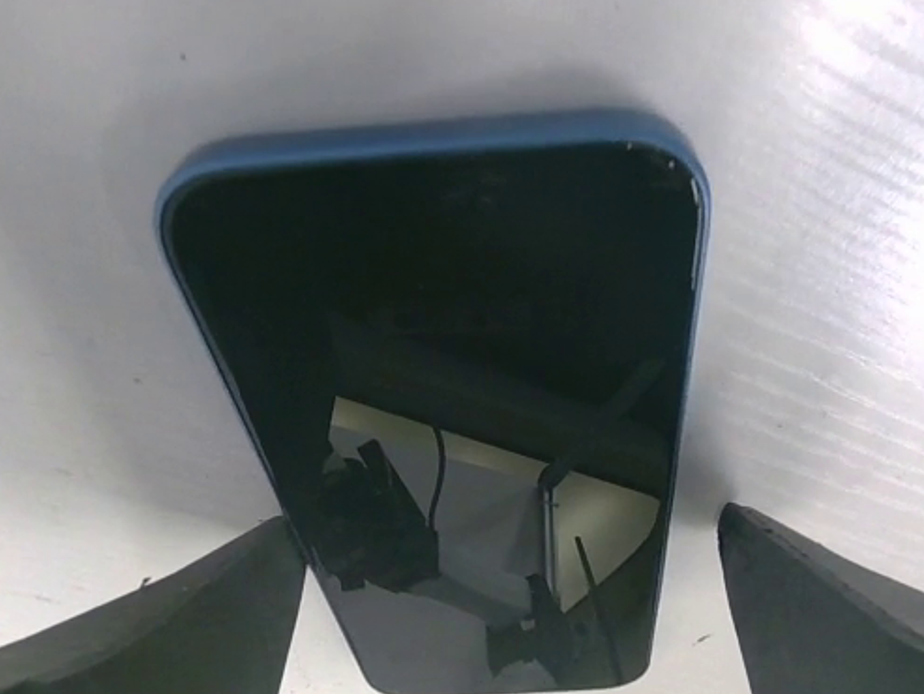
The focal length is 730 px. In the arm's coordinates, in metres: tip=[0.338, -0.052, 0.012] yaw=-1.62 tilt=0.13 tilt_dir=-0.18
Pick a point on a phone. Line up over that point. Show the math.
Phone: pixel (450, 351)
Spot straight below the gripper: (511, 522)
Gap right in the image ≈ -0.008 m
Gap up in the image ≈ 0.049 m
Image right, in the arm's axes = (cos(yaw), sin(yaw)) = (cos(-1.62), sin(-1.62)) = (-0.049, -0.999)
Image up, in the arm's axes = (-sin(yaw), cos(yaw)) = (0.999, -0.049)
Move = gap right × image right + gap up × image up = -0.008 × (-0.049, -0.999) + 0.049 × (0.999, -0.049) = (0.049, 0.006) m
Goal = tip + move = (0.338, -0.052) + (0.049, 0.006) = (0.387, -0.046) m
Length of the move = √(0.049² + 0.006²) = 0.049 m
Lined up before the move (within 0.02 m)? 0.049 ≥ 0.02, so no
